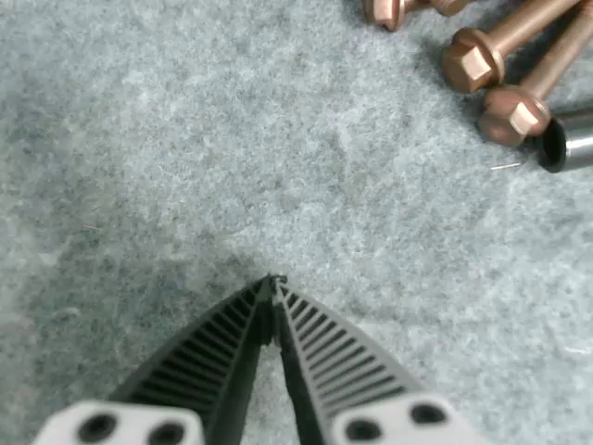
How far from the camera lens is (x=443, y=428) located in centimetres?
6.9

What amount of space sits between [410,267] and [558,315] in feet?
0.15

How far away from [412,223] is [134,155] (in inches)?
3.77

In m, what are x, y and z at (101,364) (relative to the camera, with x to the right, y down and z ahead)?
(-0.064, 0.047, 0.138)

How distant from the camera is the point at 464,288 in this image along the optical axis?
130 mm

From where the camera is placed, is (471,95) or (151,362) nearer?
(151,362)

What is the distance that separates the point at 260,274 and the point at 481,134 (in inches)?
3.28

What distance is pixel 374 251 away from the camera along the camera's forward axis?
0.436ft

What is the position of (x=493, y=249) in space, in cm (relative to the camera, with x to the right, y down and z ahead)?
(6.1, 0.8, 13.0)

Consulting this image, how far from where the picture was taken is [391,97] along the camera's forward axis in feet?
0.45

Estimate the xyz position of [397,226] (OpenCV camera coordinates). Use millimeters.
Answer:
(32, 1, 133)

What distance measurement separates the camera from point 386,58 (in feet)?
0.45

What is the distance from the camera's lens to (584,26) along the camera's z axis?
12.4 cm

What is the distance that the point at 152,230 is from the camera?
0.14 m

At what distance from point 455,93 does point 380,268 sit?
6.1cm

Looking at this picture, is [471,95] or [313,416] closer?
[313,416]

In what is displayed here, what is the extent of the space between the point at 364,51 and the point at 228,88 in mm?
47

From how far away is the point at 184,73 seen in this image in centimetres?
14.4

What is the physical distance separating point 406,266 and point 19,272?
13.0 centimetres

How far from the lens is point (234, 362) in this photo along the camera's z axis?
9.2 cm

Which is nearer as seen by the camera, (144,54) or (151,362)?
(151,362)
